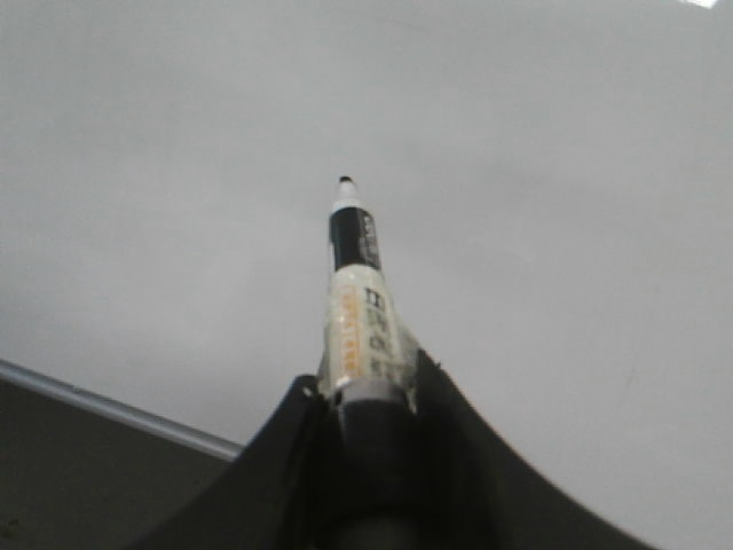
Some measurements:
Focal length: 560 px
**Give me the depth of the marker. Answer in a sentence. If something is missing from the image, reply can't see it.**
I'd estimate 12.4 centimeters.

